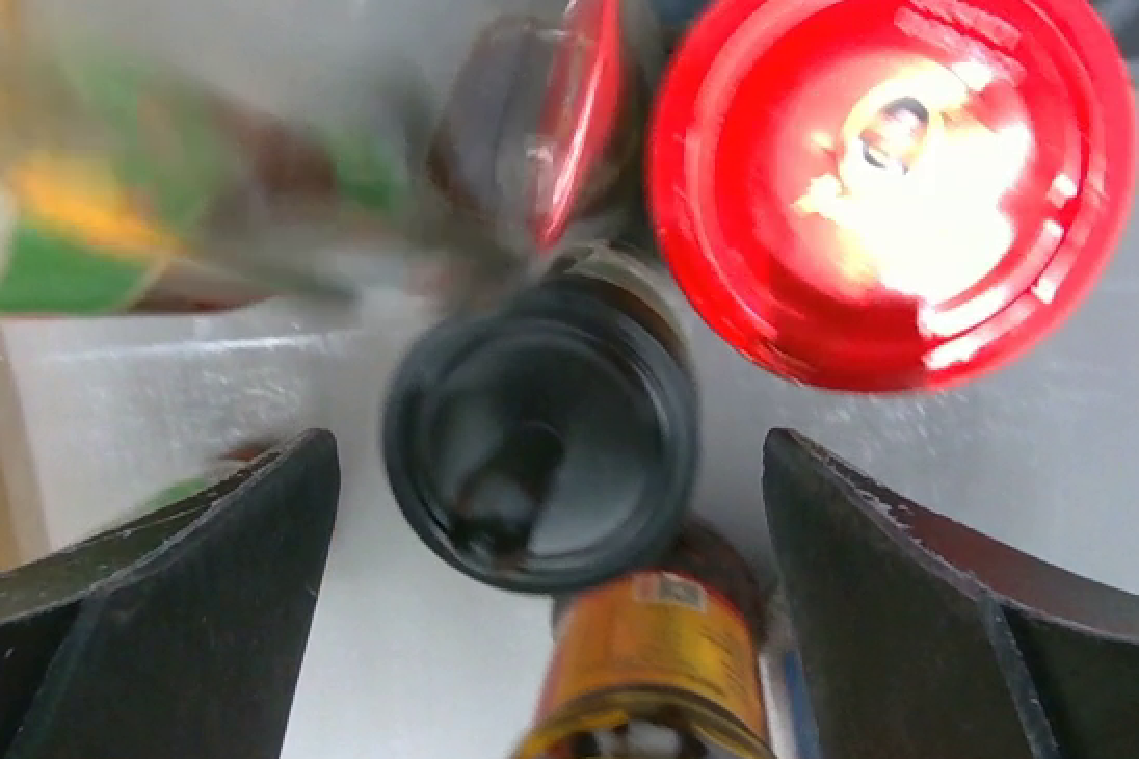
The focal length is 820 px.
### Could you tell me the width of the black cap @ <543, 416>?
Roughly 6cm

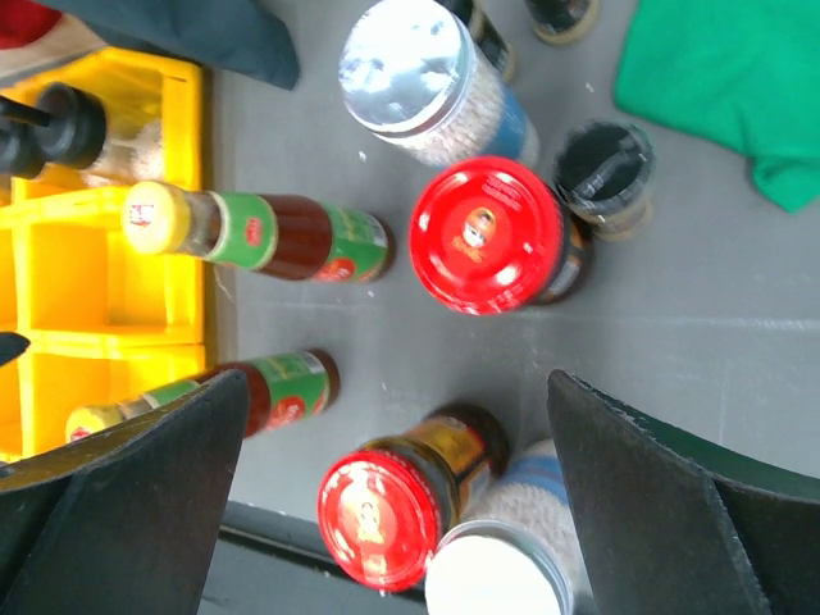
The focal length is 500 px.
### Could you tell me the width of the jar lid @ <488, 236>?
Roughly 6cm

